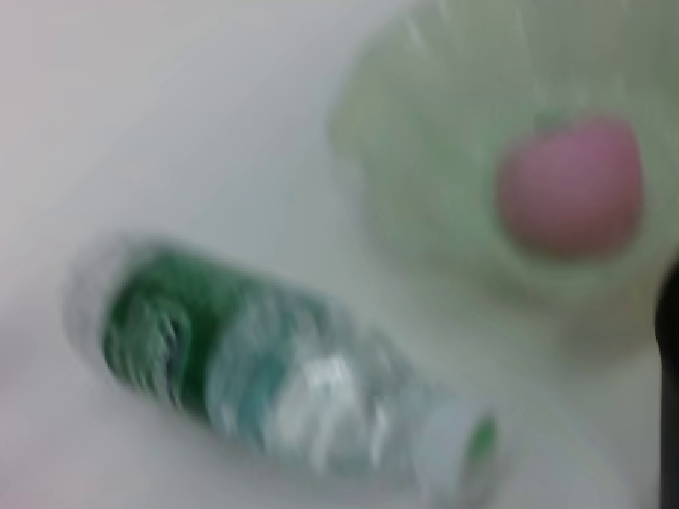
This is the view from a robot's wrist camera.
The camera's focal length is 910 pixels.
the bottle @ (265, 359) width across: 5.9 cm
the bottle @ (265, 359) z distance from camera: 31.9 cm
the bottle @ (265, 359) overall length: 18.2 cm
